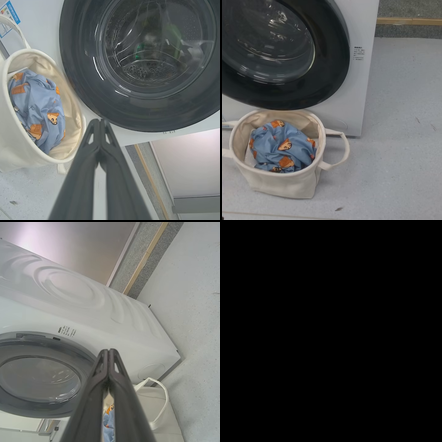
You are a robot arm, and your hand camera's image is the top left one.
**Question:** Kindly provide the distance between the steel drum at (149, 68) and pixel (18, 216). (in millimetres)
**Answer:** 600 millimetres

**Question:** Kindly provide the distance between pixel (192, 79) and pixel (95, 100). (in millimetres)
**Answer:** 282 millimetres

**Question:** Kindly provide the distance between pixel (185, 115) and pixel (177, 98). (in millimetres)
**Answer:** 54 millimetres

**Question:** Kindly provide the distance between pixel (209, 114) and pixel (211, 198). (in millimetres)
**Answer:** 2105 millimetres

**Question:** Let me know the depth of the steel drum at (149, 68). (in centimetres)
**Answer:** 48 centimetres

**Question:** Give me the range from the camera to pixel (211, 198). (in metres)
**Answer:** 1.96 metres

